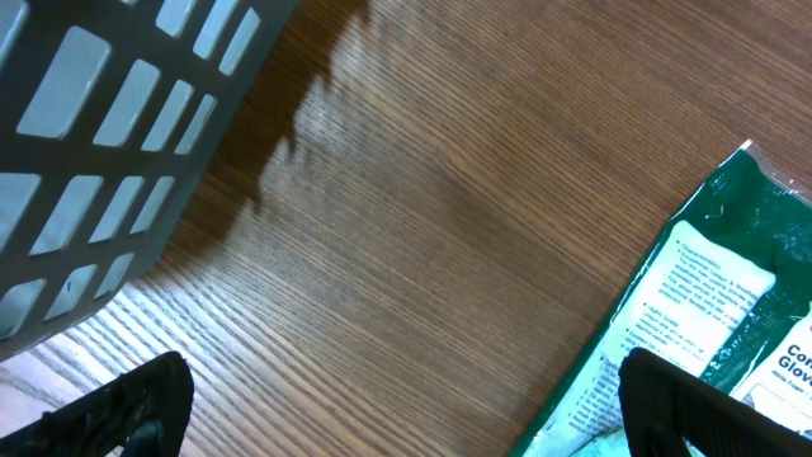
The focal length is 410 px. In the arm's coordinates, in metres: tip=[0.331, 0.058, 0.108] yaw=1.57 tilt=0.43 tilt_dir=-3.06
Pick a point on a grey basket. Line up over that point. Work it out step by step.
Grey basket: at (128, 71)
Going straight down, the gripper lands at: (413, 288)
Gap right in the picture ≈ -0.086 m
Gap up in the picture ≈ 0.080 m
Picture right, in the arm's axes = (cos(yaw), sin(yaw)) = (cos(1.57), sin(1.57)) = (0.001, 1.000)
Picture up, in the arm's axes = (-sin(yaw), cos(yaw)) = (-1.000, 0.001)
Move = gap right × picture right + gap up × picture up = -0.086 × (0.001, 1.000) + 0.080 × (-1.000, 0.001) = (-0.080, -0.086) m
Goal = tip + move = (0.331, 0.058) + (-0.080, -0.086) = (0.251, -0.028) m
Distance to move = √((-0.080)² + (-0.086)²) = 0.117 m
Lined up before moving (within 0.02 m)? 0.117 ≥ 0.02, so no
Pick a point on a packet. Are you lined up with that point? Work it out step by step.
Packet: at (712, 306)
Going straight down, the gripper lands at: (413, 288)
Gap right in the picture ≈ 0.144 m
Gap up in the picture ≈ -0.004 m
Picture right, in the arm's axes = (cos(yaw), sin(yaw)) = (cos(1.57), sin(1.57)) = (0.001, 1.000)
Picture up, in the arm's axes = (-sin(yaw), cos(yaw)) = (-1.000, 0.001)
Move = gap right × picture right + gap up × picture up = 0.144 × (0.001, 1.000) + (-0.004) × (-1.000, 0.001) = (0.004, 0.144) m
Goal = tip + move = (0.331, 0.058) + (0.004, 0.144) = (0.335, 0.202) m
Distance to move = √(0.004² + 0.144²) = 0.144 m
Lined up (within 0.02 m)? 0.144 ≥ 0.02, so no
